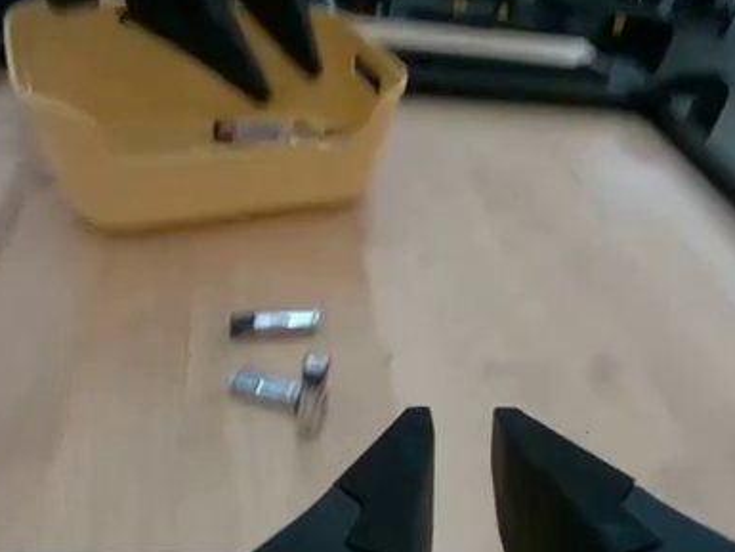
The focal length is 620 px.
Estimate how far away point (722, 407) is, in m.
0.312
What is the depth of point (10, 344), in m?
0.269
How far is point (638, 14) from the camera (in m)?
2.151
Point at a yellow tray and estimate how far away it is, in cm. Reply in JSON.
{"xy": [125, 100], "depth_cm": 39.1}
